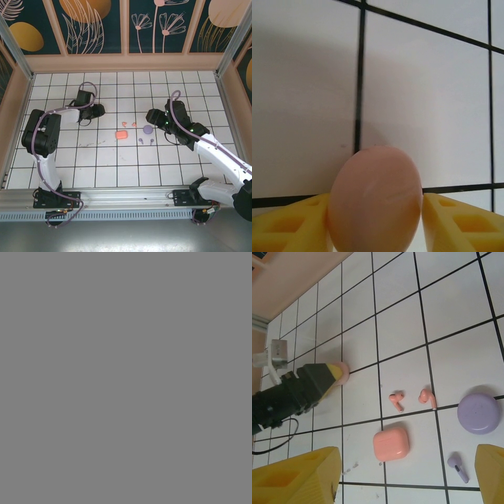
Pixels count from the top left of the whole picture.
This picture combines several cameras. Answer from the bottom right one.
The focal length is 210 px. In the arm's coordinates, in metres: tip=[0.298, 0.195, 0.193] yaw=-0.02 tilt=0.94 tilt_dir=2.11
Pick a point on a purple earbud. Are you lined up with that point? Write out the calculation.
Purple earbud: pixel (458, 467)
Where the gripper would land if lowered vertically: (501, 446)
Offset right in the picture ~ -0.050 m
Offset up in the picture ~ -0.024 m
Picture right, in the arm's axes = (cos(yaw), sin(yaw)) = (cos(-0.02), sin(-0.02)) = (1.000, -0.020)
Picture up, in the arm's axes = (-sin(yaw), cos(yaw)) = (0.020, 1.000)
Move = offset right * picture right + offset up * picture up = -0.050 * (1.000, -0.020) + (-0.024) * (0.020, 1.000) = (-0.050, -0.023) m
Goal = tip + move = (0.298, 0.195) + (-0.050, -0.023) = (0.248, 0.172) m
Length of the move = sqrt((-0.050)**2 + (-0.023)**2) = 0.055 m
Lined up (within 0.02 m)? 0.055 >= 0.02, so no
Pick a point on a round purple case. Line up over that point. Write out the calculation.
Round purple case: pixel (479, 412)
Where the gripper would land if lowered vertically: (501, 446)
Offset right in the picture ~ -0.015 m
Offset up in the picture ~ 0.037 m
Picture right, in the arm's axes = (cos(yaw), sin(yaw)) = (cos(-0.02), sin(-0.02)) = (1.000, -0.020)
Picture up, in the arm's axes = (-sin(yaw), cos(yaw)) = (0.020, 1.000)
Move = offset right * picture right + offset up * picture up = -0.015 * (1.000, -0.020) + 0.037 * (0.020, 1.000) = (-0.014, 0.037) m
Goal = tip + move = (0.298, 0.195) + (-0.014, 0.037) = (0.284, 0.232) m
Length of the move = sqrt((-0.014)**2 + 0.037**2) = 0.040 m
Lined up before the move (within 0.02 m)? 0.040 >= 0.02, so no
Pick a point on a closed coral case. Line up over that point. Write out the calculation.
Closed coral case: pixel (391, 443)
Where the gripper would land if lowered vertically: (501, 446)
Offset right in the picture ~ -0.143 m
Offset up in the picture ~ 0.004 m
Picture right, in the arm's axes = (cos(yaw), sin(yaw)) = (cos(-0.02), sin(-0.02)) = (1.000, -0.020)
Picture up, in the arm's axes = (-sin(yaw), cos(yaw)) = (0.020, 1.000)
Move = offset right * picture right + offset up * picture up = -0.143 * (1.000, -0.020) + 0.004 * (0.020, 1.000) = (-0.143, 0.007) m
Goal = tip + move = (0.298, 0.195) + (-0.143, 0.007) = (0.155, 0.202) m
Length of the move = sqrt((-0.143)**2 + 0.007**2) = 0.143 m
Lined up before the move (within 0.02 m)? 0.143 >= 0.02, so no
